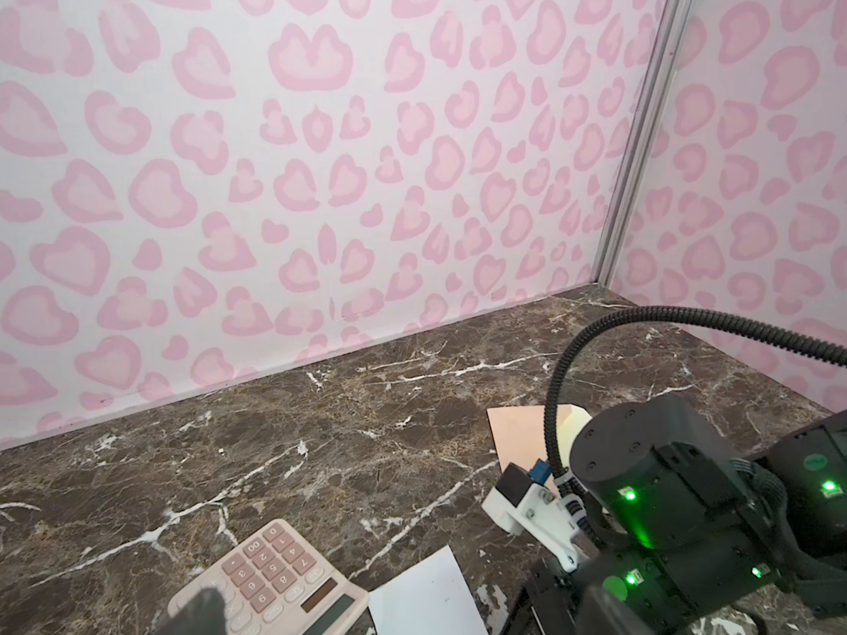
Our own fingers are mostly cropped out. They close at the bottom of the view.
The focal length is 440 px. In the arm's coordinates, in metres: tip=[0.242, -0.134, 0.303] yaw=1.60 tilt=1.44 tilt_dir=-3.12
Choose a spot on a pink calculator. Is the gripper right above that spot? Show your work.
Pink calculator: at (292, 603)
Going straight down, the gripper lands: below the picture
Error right in the picture ≈ -0.081 m
Error up in the picture ≈ 0.150 m
Picture right, in the arm's axes = (cos(yaw), sin(yaw)) = (cos(1.60), sin(1.60)) = (-0.029, 1.000)
Picture up, in the arm's axes = (-sin(yaw), cos(yaw)) = (-1.000, -0.029)
Move = error right × picture right + error up × picture up = -0.081 × (-0.029, 1.000) + 0.150 × (-1.000, -0.029) = (-0.148, -0.085) m
Goal = tip + move = (0.242, -0.134) + (-0.148, -0.085) = (0.094, -0.219) m
Length of the move = √((-0.148)² + (-0.085)²) = 0.171 m
Lined up (within 0.02 m)? 0.171 ≥ 0.02, so no
